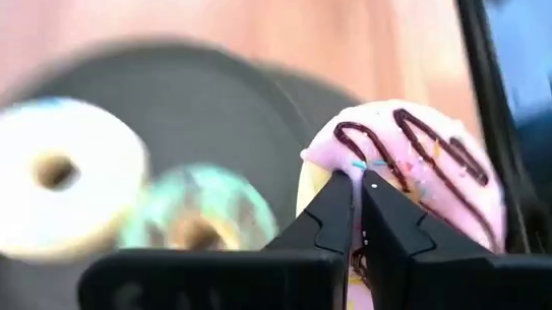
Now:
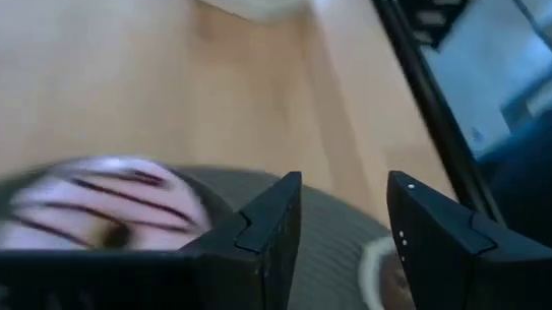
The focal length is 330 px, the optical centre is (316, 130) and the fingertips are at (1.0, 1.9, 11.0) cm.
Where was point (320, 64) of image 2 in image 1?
out of view
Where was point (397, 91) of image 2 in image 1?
[449, 32]
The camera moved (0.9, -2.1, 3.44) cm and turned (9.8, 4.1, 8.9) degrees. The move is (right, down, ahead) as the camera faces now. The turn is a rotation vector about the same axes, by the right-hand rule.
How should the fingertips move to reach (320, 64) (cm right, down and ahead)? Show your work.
In image 1: out of view, so can't triangulate
Depth by eye ≈ 29.3 cm
Right of the camera = (x − centre x) × depth ÷ focal length = (320 − 316) × 29.3 ÷ 330 = 0.4 cm
Down from the camera = (y − centre y) × depth ÷ focal length = (64 − 130) × 29.3 ÷ 330 = -5.9 cm
From the fingertips = (right, down, depth) − fingertips = (0.4, -5.9, 29.3) − (1.0, 1.9, 11.0) = (-0.6, -7.8, 18.3) cm
Is that point where the fingertips would close? no
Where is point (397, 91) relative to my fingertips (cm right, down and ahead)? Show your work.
In image 1: (449, 32)
Lens distortion: small, but the point shifts too little to triangulate reliably
Depth by eye ≈ 29.4 cm
Right of the camera = (x − centre x) × depth ÷ focal length = (397 − 316) × 29.4 ÷ 330 = 7.2 cm
Down from the camera = (y − centre y) × depth ÷ focal length = (91 − 130) × 29.4 ÷ 330 = -3.5 cm
From the fingertips = (right, down, depth) − fingertips = (7.2, -3.5, 29.4) − (1.0, 1.9, 11.0) = (6.2, -5.4, 18.4) cm
Is that point where the fingertips would close? no
